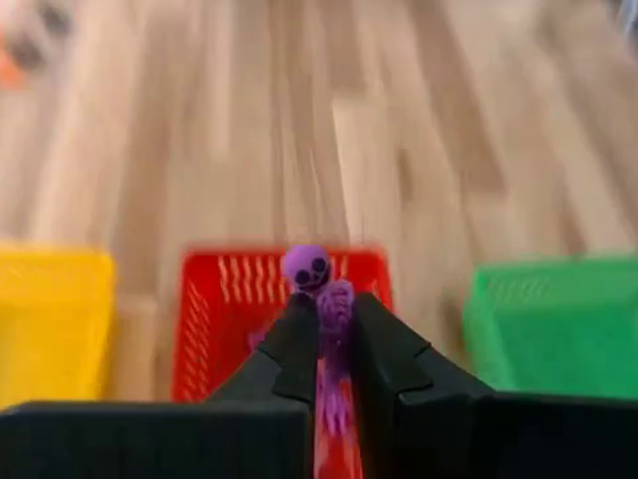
Tell me the distance from the viewpoint to the small purple skeleton at column 335, row 319.
[A] 165mm
[B] 92mm
Answer: B
I'd like to know how much farther the surface at column 593, row 212 is than the surface at column 310, row 338 from where the camera is.
[A] 272mm
[B] 425mm
Answer: A
Depth of the surface at column 352, row 260 from the viewer?
[A] 440mm
[B] 143mm
[C] 82mm
[D] 251mm
Answer: D
How far away does the surface at column 267, row 21 sit from the point where this was shot?
[A] 411mm
[B] 606mm
[C] 894mm
[D] 279mm
Answer: A
In terms of distance to the camera, which is greater: the surface at column 524, row 112 or the surface at column 477, row 313?
[A] the surface at column 524, row 112
[B] the surface at column 477, row 313
Answer: A
Depth to the surface at column 497, row 238, please.
[A] 147mm
[B] 220mm
[C] 329mm
Answer: C
Tell me how far it is between the surface at column 477, row 313 and the small purple skeleton at column 335, row 319.
[A] 194mm
[B] 574mm
[C] 334mm
[D] 987mm
Answer: A
